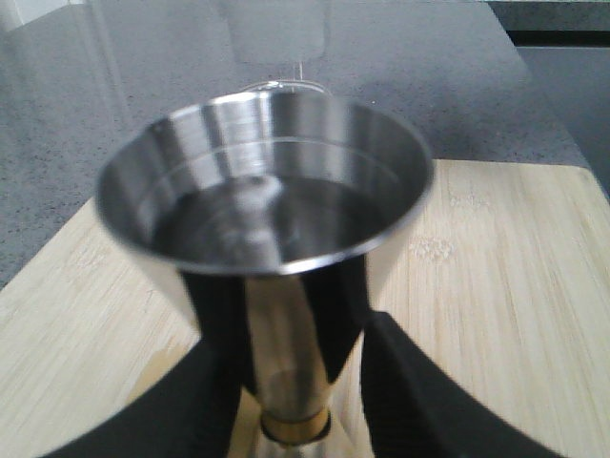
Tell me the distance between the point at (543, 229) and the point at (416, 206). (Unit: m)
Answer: Estimated: 0.194 metres.
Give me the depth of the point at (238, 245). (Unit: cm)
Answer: 8.9 centimetres.
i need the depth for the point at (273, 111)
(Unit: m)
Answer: The depth is 0.089 metres.
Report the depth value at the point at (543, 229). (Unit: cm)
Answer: I'd estimate 22.9 centimetres.
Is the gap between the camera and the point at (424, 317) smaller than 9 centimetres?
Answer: no
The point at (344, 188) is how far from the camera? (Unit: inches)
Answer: Its depth is about 3.5 inches.
